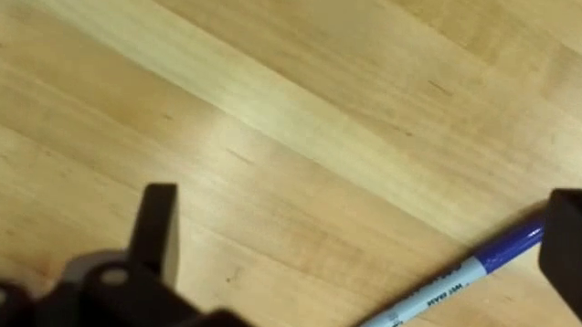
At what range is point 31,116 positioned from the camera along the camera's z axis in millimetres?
283

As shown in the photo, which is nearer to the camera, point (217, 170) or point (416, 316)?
point (217, 170)

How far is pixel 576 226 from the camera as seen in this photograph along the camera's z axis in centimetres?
15.1

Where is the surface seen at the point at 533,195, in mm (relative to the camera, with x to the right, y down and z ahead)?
(117, 15, 337)

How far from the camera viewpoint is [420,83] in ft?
1.027

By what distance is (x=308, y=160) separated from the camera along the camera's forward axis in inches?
12.23

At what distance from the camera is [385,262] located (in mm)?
330

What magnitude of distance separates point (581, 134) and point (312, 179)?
0.134m

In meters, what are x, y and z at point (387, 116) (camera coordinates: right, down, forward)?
(0.044, -0.022, 0.313)

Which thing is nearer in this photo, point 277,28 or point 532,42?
point 277,28

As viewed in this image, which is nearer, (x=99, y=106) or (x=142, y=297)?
(x=142, y=297)

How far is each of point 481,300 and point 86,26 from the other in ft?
0.757

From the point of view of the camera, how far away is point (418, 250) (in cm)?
33.2

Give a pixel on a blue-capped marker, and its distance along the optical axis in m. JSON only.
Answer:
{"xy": [433, 292], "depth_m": 0.327}

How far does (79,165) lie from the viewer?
291 millimetres

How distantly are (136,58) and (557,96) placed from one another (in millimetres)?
198

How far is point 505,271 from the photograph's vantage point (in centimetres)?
34.3

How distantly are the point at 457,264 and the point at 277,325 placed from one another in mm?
93
